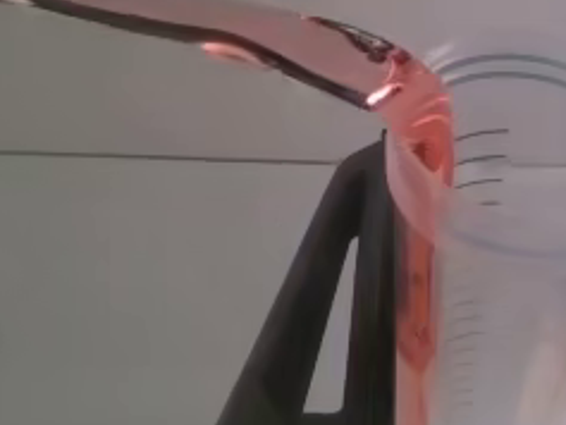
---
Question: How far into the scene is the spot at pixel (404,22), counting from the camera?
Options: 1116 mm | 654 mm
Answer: 1116 mm

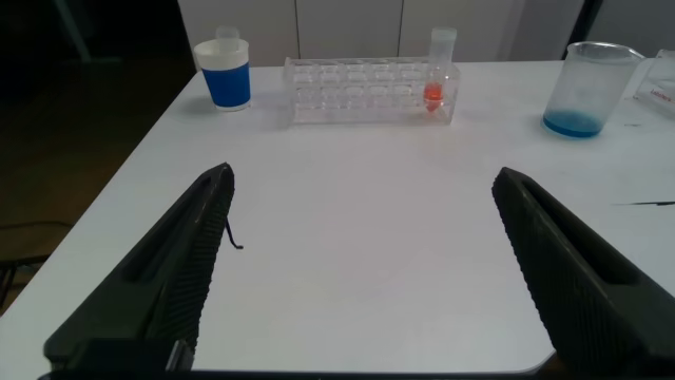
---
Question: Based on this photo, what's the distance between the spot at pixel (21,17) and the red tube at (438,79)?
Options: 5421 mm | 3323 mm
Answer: 3323 mm

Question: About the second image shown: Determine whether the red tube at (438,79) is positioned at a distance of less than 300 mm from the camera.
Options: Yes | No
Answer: No

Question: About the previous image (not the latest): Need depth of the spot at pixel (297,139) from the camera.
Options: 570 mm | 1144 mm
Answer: 1144 mm

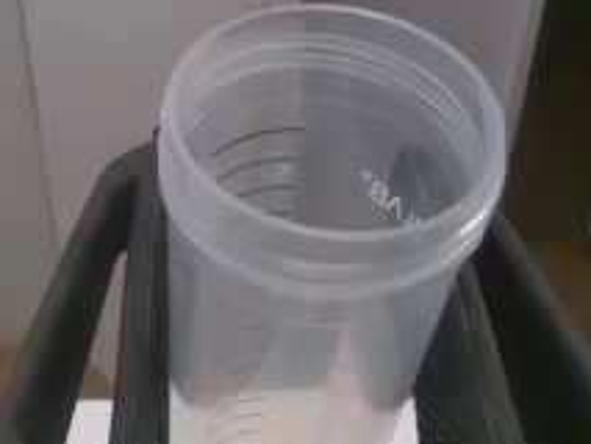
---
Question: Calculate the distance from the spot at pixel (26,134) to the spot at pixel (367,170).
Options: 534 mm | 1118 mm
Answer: 1118 mm

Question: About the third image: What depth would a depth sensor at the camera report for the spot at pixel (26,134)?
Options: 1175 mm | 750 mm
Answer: 1175 mm

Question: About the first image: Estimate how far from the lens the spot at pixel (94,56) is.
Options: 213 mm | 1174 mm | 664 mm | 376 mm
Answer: 1174 mm

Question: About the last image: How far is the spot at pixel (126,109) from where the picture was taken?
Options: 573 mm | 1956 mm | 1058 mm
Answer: 1058 mm

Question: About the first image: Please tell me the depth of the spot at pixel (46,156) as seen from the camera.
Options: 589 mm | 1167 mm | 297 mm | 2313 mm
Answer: 1167 mm

